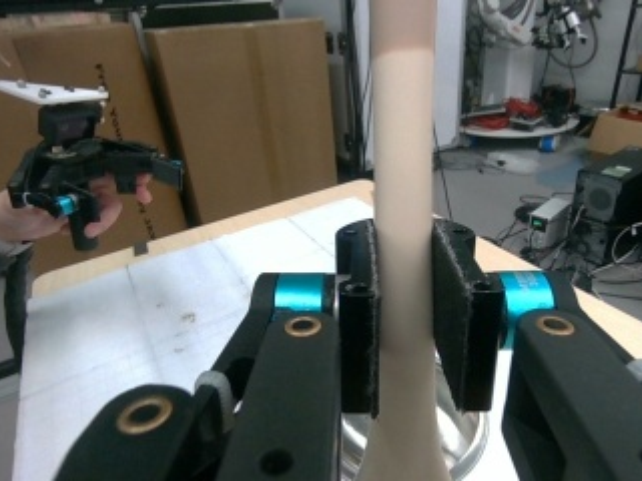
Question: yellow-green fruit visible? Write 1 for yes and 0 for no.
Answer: 0

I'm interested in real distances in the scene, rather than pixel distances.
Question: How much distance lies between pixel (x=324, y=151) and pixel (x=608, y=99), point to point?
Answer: 213.3 cm

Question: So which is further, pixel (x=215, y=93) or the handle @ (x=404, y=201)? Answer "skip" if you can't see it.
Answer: pixel (x=215, y=93)

